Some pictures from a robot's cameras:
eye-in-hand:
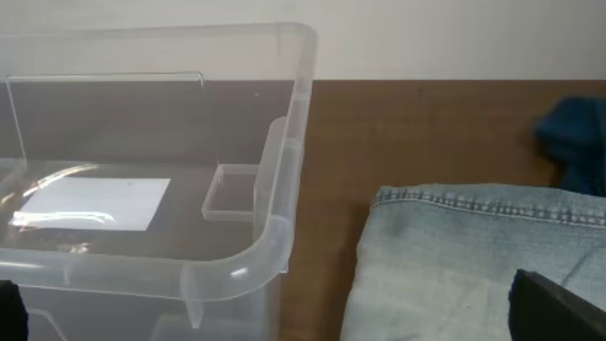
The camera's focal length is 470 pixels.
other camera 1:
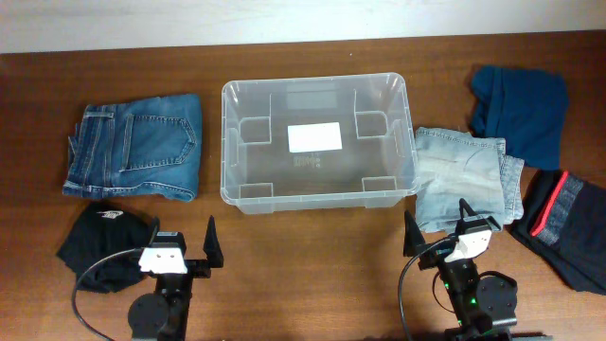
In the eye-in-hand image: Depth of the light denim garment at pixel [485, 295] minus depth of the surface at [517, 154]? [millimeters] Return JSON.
{"estimate_mm": -188}

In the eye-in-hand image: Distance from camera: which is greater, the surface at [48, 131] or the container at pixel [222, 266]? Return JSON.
{"estimate": "surface at [48, 131]"}

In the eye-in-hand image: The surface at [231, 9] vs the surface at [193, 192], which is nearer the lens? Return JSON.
{"estimate": "surface at [193, 192]"}

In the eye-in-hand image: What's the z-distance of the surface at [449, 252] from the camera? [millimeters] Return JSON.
{"estimate_mm": 297}

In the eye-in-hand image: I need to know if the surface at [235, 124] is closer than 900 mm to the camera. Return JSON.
{"estimate": true}

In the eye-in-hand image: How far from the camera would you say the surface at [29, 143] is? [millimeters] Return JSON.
{"estimate_mm": 450}

